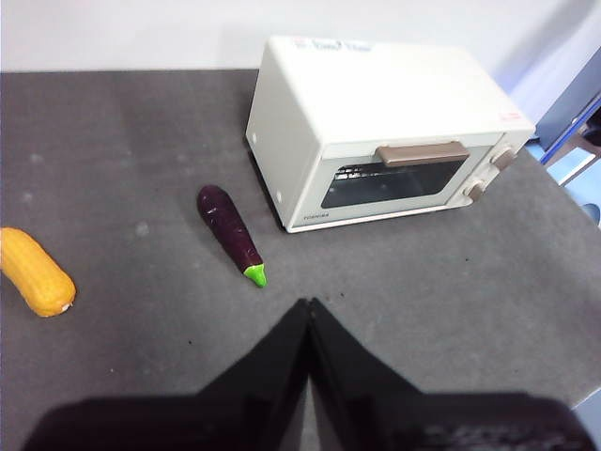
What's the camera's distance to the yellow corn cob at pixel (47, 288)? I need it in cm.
~45.2cm
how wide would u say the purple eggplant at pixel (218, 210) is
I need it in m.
~0.038m
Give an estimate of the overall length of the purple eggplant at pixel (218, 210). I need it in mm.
~162mm
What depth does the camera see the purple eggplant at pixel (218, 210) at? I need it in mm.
~581mm
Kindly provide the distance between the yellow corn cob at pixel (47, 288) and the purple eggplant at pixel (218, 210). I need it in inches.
~8.6in
